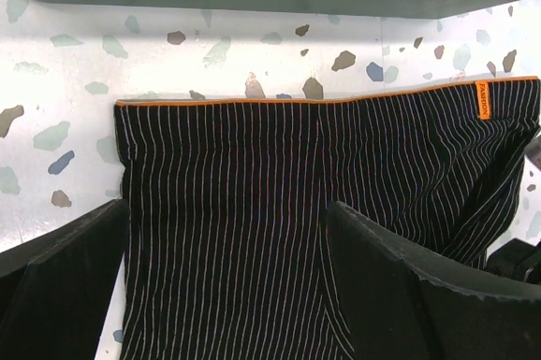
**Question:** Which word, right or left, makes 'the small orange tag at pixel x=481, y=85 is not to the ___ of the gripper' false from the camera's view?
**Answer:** Right.

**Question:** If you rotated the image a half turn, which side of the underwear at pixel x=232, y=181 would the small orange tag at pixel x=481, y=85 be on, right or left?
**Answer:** Left.

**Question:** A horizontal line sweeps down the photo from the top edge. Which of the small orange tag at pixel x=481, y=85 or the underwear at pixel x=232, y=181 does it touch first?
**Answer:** The small orange tag.

